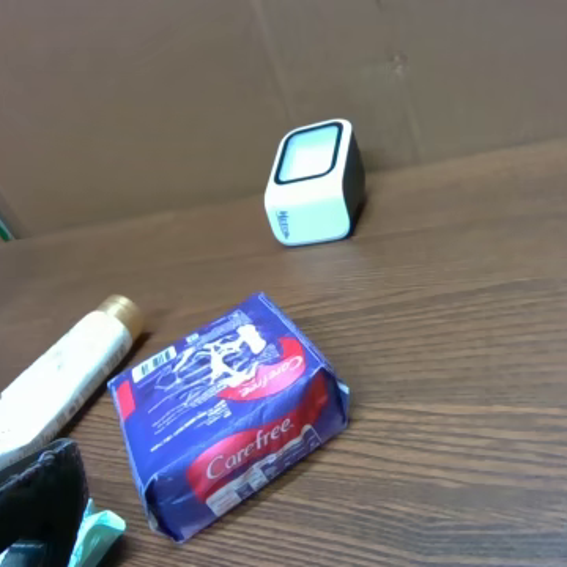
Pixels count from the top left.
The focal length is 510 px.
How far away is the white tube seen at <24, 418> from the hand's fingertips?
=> Roughly 37.5 centimetres.
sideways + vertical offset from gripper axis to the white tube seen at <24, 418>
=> Left: 23.2 centimetres, then down: 18.2 centimetres.
